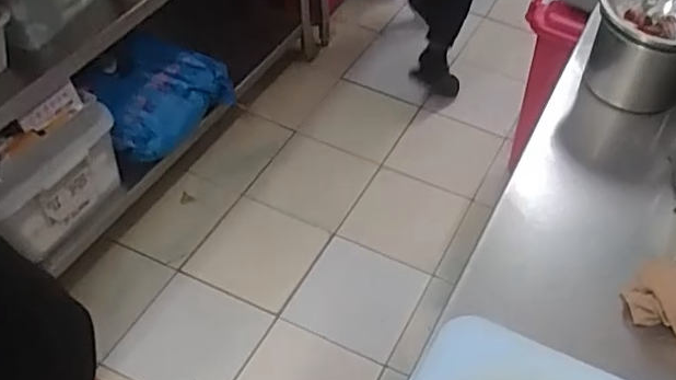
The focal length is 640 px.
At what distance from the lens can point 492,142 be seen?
2.037 meters

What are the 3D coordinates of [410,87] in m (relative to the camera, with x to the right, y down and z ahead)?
(0.253, -0.346, 2.204)

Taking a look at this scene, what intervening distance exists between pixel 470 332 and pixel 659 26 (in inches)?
21.76

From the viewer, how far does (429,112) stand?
2232 mm

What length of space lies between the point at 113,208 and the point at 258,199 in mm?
487

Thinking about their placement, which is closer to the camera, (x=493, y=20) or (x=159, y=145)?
(x=159, y=145)

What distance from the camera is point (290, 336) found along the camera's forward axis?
1648 mm

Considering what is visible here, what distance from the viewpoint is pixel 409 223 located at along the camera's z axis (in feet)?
6.165

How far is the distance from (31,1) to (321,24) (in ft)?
4.045

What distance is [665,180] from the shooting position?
2.623ft

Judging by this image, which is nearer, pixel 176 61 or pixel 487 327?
pixel 487 327

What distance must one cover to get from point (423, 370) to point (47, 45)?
48.69 inches

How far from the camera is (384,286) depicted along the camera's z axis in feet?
5.625

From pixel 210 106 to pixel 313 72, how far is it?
475 mm

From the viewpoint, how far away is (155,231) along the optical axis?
187.1 cm

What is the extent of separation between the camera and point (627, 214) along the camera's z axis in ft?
2.530

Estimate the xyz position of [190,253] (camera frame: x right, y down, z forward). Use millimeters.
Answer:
(-412, 184, 1844)

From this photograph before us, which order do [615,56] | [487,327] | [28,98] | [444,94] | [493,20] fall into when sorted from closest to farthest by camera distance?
[487,327], [615,56], [28,98], [444,94], [493,20]

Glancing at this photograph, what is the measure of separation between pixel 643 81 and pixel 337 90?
1471 mm

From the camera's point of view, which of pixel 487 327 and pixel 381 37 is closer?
pixel 487 327

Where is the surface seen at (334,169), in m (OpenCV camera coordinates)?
(-0.008, -0.064, 2.108)

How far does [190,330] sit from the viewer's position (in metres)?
1.712

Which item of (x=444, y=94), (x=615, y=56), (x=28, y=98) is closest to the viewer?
(x=615, y=56)
